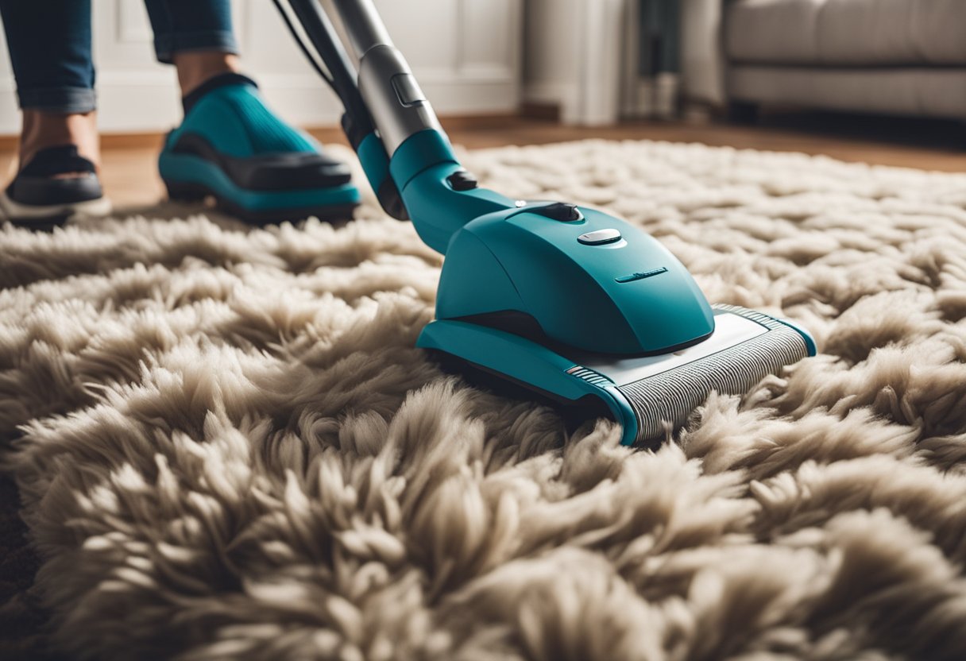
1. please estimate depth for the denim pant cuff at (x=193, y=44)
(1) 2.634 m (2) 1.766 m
2
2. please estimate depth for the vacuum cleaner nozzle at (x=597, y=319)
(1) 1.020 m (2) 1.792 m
1
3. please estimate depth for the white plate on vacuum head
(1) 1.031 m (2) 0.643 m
1
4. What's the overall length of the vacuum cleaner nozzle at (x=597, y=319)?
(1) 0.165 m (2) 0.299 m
2
